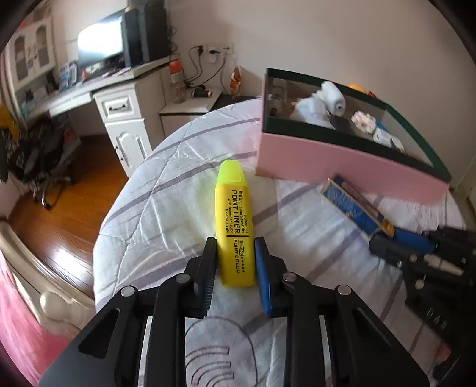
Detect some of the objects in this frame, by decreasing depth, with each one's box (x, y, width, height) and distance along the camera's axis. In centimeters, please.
1. clear bottle: [169, 60, 17, 43]; 86.6 cm
2. white cabinet: [94, 70, 71, 107]; 72.6 cm
3. clear bottle: [268, 78, 19, 38]; 23.3 cm
4. pink and green box: [256, 68, 195, 137]; 14.1 cm

